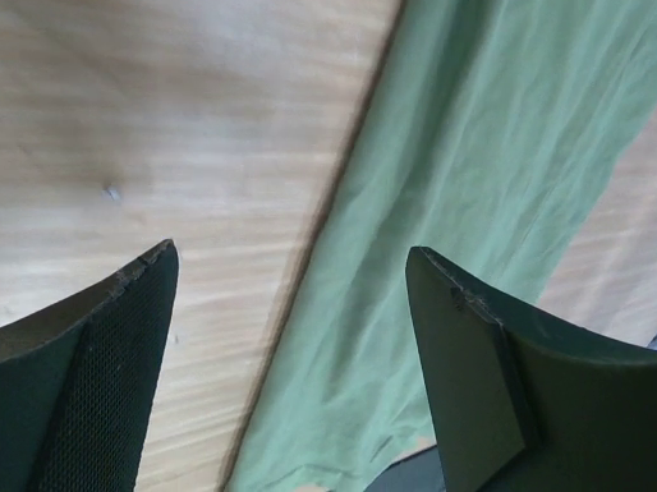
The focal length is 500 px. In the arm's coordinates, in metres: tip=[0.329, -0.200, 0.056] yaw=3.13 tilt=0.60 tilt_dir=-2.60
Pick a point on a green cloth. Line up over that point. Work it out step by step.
Green cloth: at (559, 5)
Spot straight below the gripper: (235, 181)
Offset right in the picture ≈ 0.155 m
Offset up in the picture ≈ 0.046 m
Picture right, in the arm's axes = (cos(yaw), sin(yaw)) = (cos(3.13), sin(3.13)) = (-1.000, 0.012)
Picture up, in the arm's axes = (-sin(yaw), cos(yaw)) = (-0.012, -1.000)
Move = offset right × picture right + offset up × picture up = 0.155 × (-1.000, 0.012) + 0.046 × (-0.012, -1.000) = (-0.156, -0.044) m
Goal = tip + move = (0.329, -0.200) + (-0.156, -0.044) = (0.173, -0.244) m
Distance to move = √((-0.156)² + (-0.044)²) = 0.162 m
Lined up to begin with (within 0.02 m)? 0.162 ≥ 0.02, so no
